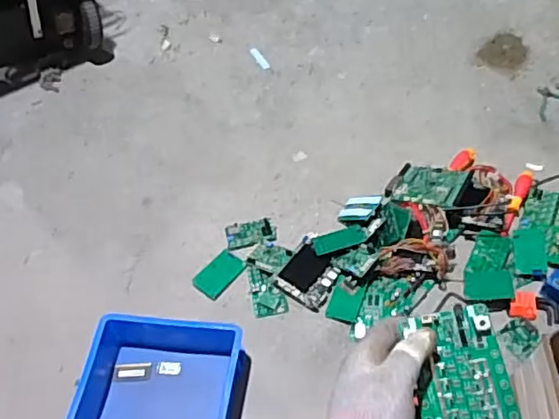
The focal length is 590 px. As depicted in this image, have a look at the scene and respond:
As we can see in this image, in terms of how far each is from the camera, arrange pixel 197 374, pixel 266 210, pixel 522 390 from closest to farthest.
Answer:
pixel 522 390, pixel 197 374, pixel 266 210

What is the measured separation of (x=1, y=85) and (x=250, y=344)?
1.074m

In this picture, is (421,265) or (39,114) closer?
(421,265)

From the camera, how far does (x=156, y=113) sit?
1.492m

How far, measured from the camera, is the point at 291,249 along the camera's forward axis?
1.196 meters

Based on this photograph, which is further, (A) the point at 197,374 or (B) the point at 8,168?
(B) the point at 8,168

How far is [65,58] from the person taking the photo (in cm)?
165.1

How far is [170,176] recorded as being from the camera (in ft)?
4.450

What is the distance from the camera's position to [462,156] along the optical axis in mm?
1298

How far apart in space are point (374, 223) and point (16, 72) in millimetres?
1120

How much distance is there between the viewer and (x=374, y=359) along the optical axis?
1.443ft

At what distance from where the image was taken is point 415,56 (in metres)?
1.575

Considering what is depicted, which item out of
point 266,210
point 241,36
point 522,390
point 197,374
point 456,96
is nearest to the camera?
point 522,390

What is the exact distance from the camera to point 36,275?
1245mm

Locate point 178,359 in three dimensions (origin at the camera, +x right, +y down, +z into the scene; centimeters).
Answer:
(-18.1, 27.1, 108.3)

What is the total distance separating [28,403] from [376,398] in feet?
2.860

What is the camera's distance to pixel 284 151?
54.87 inches

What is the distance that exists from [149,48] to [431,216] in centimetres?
96.9

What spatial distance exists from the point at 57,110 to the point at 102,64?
20.7cm

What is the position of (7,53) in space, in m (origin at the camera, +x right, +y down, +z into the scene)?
(-0.722, -0.415, 1.599)

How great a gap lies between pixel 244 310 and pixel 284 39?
856 millimetres

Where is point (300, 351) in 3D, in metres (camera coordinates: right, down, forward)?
(0.039, 0.263, 1.094)

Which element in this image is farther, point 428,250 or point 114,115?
point 114,115
